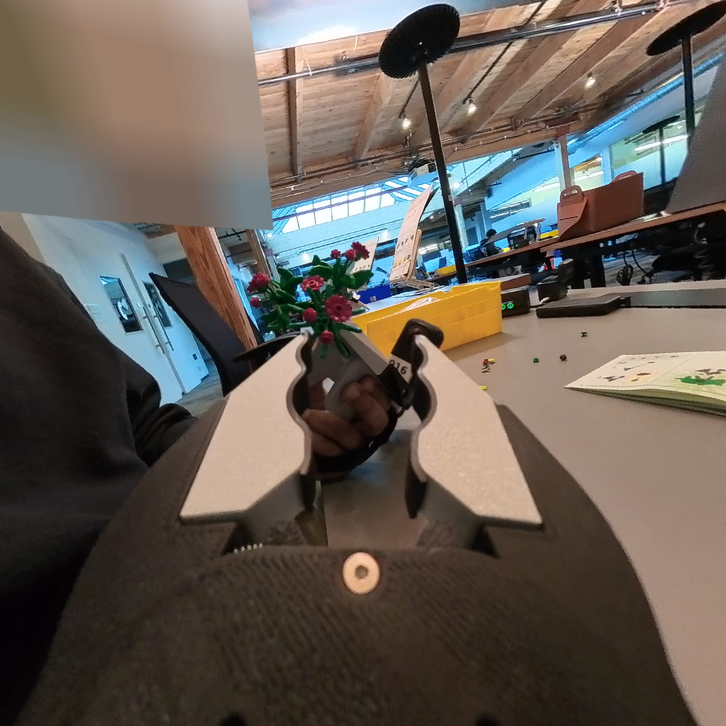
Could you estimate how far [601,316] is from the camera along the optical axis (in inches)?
21.18

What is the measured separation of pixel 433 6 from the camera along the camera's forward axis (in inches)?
52.67

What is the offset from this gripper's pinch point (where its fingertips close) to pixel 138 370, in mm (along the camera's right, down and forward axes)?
(-273, 23, 218)

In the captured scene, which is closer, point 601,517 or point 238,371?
point 601,517

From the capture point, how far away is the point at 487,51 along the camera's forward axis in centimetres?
382.2

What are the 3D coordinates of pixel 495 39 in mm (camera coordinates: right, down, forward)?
(1443, -3528, 3326)

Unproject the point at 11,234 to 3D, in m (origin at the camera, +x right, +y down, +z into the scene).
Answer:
(-3.343, -1.220, 2.894)

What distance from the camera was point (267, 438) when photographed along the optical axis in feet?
0.260

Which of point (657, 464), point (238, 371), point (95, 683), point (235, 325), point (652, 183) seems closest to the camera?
point (95, 683)

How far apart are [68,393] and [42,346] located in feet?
0.126

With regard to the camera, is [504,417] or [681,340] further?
[681,340]

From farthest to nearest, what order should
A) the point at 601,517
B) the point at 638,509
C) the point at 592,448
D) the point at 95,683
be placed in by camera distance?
the point at 592,448
the point at 638,509
the point at 601,517
the point at 95,683

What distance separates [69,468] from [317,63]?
474.4cm

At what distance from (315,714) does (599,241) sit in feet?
8.456

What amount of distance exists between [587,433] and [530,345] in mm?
277

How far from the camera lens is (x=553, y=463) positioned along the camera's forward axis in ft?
0.240

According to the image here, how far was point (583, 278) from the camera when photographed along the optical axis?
94.17 inches

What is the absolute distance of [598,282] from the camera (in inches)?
88.28

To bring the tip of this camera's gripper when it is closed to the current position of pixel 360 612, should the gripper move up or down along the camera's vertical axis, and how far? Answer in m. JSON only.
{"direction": "down", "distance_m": 0.052}

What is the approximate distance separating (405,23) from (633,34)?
538.8 centimetres

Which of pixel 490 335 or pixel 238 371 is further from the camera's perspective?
pixel 238 371

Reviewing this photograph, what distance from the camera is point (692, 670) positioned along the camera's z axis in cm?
11.0

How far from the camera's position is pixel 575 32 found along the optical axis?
402.1cm

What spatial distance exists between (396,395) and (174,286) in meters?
1.234

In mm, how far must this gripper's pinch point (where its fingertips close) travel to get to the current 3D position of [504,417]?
83

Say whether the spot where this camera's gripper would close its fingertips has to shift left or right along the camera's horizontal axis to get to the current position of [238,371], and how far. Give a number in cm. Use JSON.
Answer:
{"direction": "left", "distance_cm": 52.5}

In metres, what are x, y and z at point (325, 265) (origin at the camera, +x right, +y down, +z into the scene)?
(-0.023, -0.060, 0.187)
